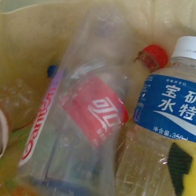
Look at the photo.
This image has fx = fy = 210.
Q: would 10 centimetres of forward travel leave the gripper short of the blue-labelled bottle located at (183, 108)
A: No
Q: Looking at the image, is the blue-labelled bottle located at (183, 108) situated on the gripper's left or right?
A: Right
